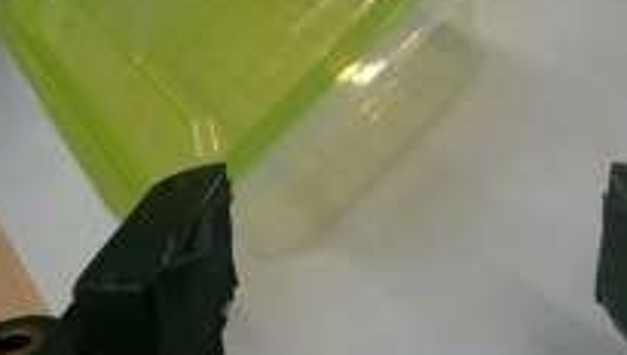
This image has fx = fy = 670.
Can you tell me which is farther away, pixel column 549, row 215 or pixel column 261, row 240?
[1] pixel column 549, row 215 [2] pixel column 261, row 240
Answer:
[2]
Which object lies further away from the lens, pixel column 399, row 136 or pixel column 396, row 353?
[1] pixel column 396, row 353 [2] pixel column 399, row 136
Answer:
[2]
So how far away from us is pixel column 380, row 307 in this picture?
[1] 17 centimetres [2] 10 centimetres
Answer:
[1]
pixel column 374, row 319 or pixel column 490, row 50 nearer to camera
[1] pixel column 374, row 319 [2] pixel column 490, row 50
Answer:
[1]
